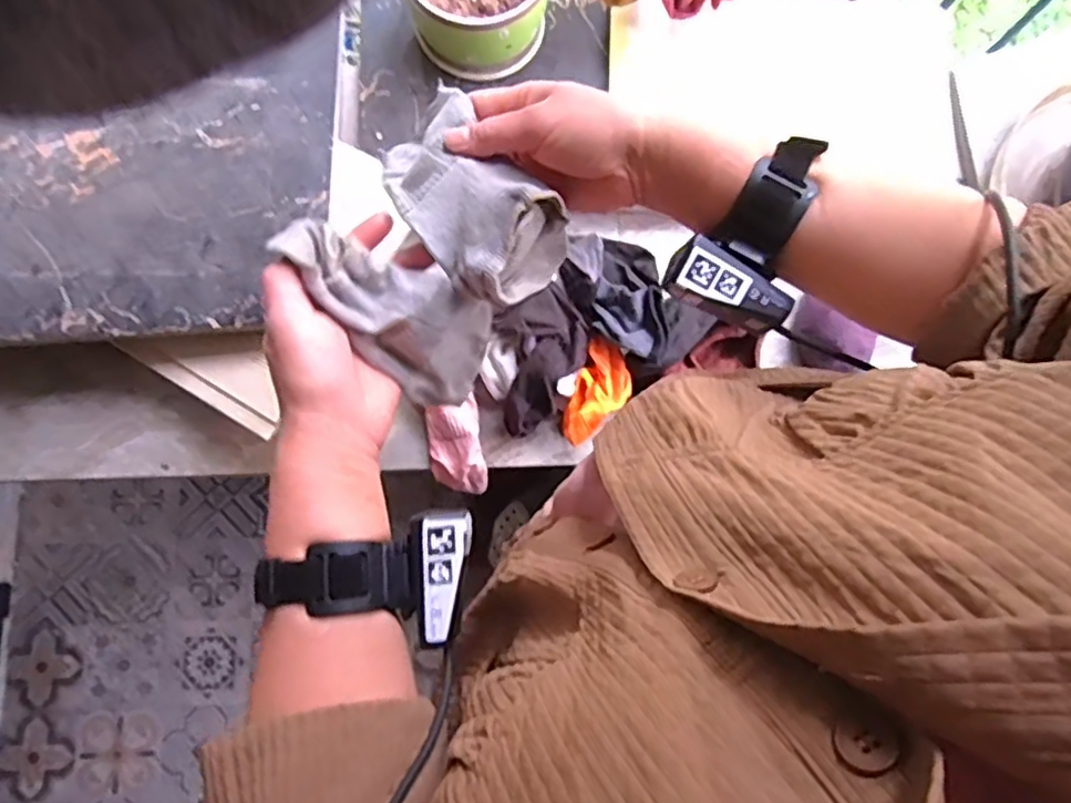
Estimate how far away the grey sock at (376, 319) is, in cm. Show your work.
Opposite edges: (286, 226), (472, 389)
Actual size ≈ 14.5 cm
Apparent size = sqrt((472 - 286)^2 + (389 - 226)^2) = 247 px
Focal length ≈ 720 px
Distance from the camera = focal length * actual size / apparent size = 720 * 14.5 / 247 = 42.3 cm
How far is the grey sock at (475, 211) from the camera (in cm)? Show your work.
Opposite edges: (415, 140), (546, 287)
Actual size ≈ 11.8 cm
Apparent size = sqrt((546 - 415)^2 + (287 - 140)^2) = 197 px
Distance from the camera = focal length * actual size / apparent size = 720 * 11.8 / 197 = 43.1 cm
